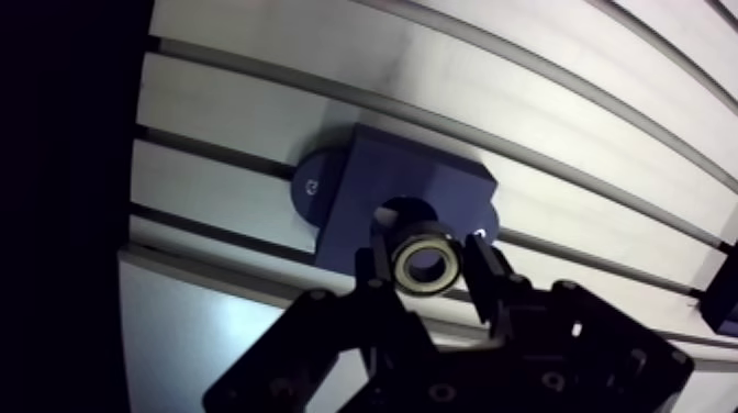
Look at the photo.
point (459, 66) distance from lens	19.9 centimeters
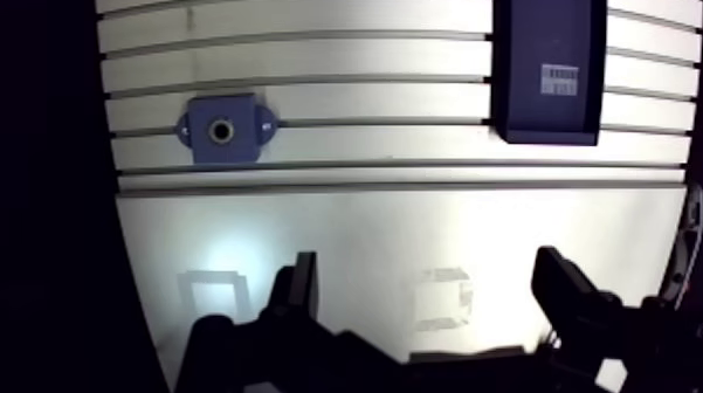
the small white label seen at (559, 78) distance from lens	48.2 centimeters
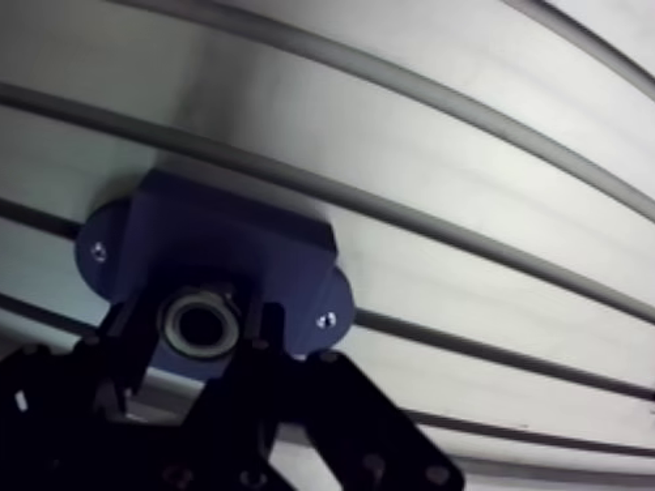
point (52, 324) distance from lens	21.2 centimeters
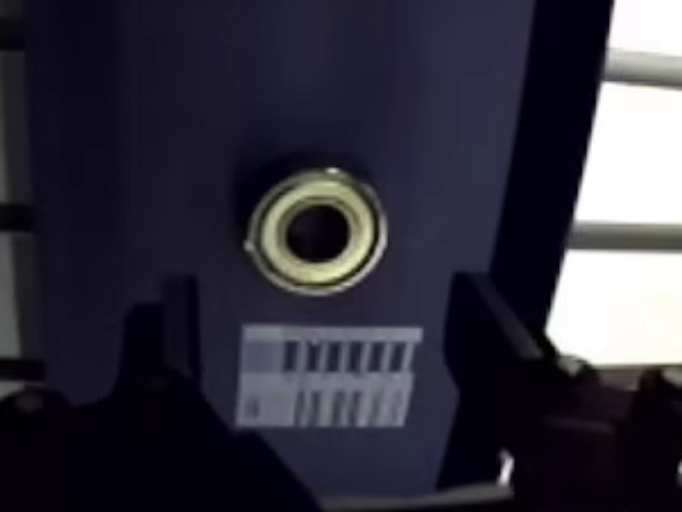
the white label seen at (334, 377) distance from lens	24.7 centimeters
